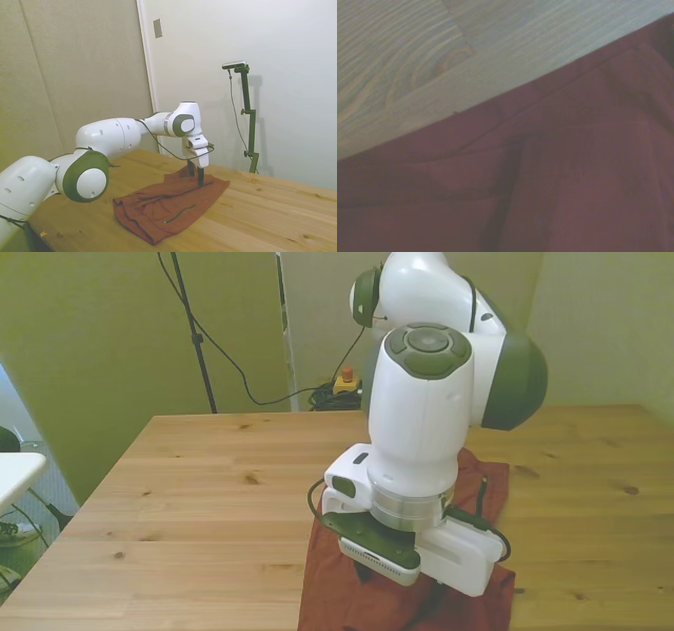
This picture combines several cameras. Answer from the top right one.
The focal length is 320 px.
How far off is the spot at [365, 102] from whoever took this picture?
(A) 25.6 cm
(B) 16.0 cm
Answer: B
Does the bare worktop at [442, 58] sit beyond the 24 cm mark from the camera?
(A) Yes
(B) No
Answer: B
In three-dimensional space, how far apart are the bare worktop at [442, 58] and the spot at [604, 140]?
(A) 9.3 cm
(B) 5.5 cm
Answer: A
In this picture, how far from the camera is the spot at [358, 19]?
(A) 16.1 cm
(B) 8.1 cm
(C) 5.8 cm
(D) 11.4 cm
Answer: A
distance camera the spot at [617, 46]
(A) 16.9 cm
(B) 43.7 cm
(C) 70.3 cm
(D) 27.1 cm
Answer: A
